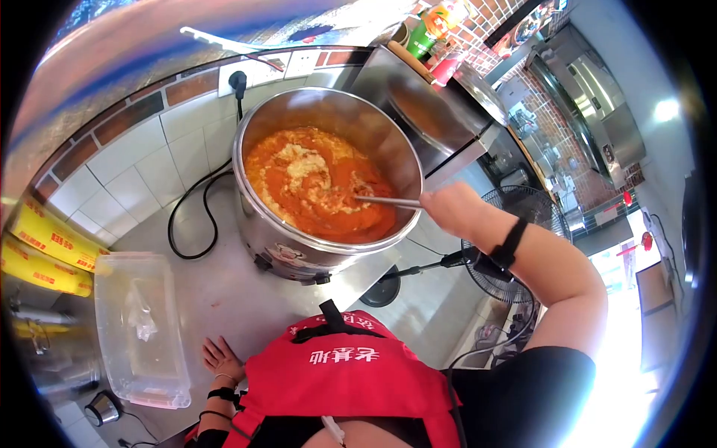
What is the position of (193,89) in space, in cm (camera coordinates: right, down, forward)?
(-32.4, -28.8, 32.6)

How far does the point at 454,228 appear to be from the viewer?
0.326 metres

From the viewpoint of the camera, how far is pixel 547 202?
88.98 inches

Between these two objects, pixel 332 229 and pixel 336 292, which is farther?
pixel 336 292

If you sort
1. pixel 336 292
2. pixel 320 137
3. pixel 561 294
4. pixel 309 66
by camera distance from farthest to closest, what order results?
pixel 336 292 > pixel 320 137 > pixel 309 66 > pixel 561 294

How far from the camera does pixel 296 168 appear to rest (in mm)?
550

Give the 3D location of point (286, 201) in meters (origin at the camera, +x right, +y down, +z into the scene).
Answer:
(-0.141, -0.058, 0.492)

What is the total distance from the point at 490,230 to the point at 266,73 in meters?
0.559

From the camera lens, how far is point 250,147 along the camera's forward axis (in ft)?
1.673

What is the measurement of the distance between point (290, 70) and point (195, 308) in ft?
2.300

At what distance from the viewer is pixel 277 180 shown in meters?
0.504

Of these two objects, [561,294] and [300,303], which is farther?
[300,303]

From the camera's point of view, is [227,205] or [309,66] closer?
[309,66]

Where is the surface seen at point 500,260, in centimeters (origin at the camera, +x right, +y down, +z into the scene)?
(20.9, 4.5, 26.8)

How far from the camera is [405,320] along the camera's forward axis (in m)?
1.663

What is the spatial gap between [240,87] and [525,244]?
22.71 inches

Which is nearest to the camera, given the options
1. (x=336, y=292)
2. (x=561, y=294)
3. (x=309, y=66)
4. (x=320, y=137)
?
(x=561, y=294)

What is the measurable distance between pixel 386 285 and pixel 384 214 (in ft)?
3.899

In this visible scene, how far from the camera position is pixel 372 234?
51.1cm

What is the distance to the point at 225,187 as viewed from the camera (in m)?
0.651

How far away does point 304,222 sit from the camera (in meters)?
0.486

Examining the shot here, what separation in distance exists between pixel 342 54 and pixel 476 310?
234.6cm

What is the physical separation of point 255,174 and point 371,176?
32.5 cm
